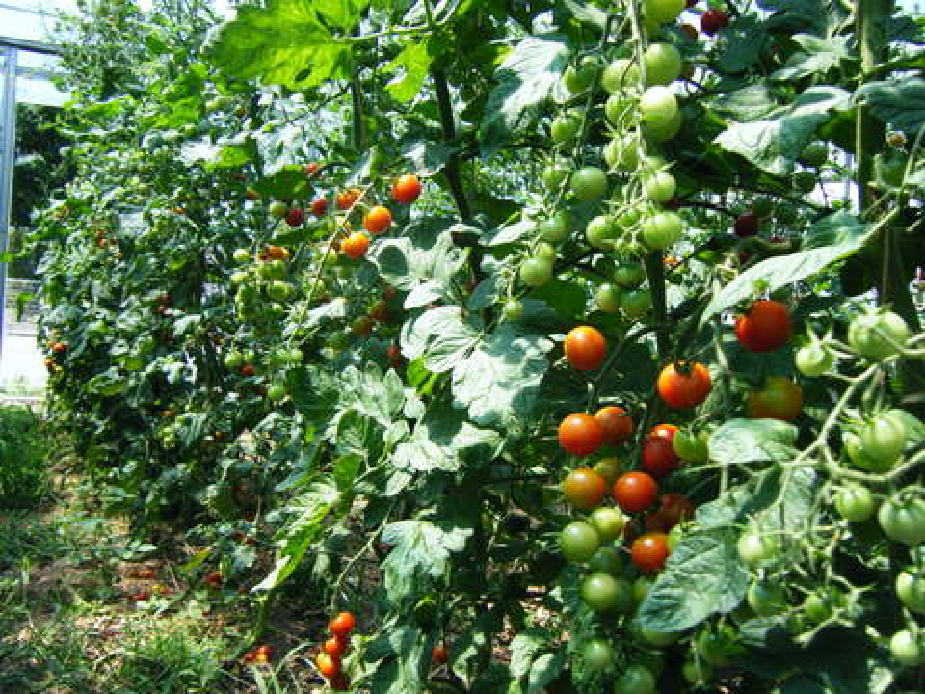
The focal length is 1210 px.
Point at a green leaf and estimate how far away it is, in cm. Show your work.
Pixel: (792, 263)
Edge pixels: (700, 319), (864, 226)
Size in the image = sqrt((864 - 700)**2 + (319 - 226)**2) = 189 px
Physical size ~ 8.7 cm
Depth = focal length * physical size / size in the image = 1210 * 8.7 / 189 = 55.7 cm
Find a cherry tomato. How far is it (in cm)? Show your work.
Pixel: (685, 384)
Edge pixels: (658, 388), (710, 380)
Size in the image = sqrt((710 - 658)**2 + (388 - 380)**2) = 53 px
Physical size ~ 2.7 cm
Depth = focal length * physical size / size in the image = 1210 * 2.7 / 53 = 61.6 cm
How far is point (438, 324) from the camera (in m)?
0.74
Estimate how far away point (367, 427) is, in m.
0.80
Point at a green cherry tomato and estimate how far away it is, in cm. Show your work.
Pixel: (877, 334)
Edge pixels: (848, 338), (908, 332)
Size in the image = sqrt((908 - 848)**2 + (338 - 332)**2) = 60 px
Physical size ~ 2.5 cm
Depth = focal length * physical size / size in the image = 1210 * 2.5 / 60 = 50.4 cm
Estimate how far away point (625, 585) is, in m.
0.61
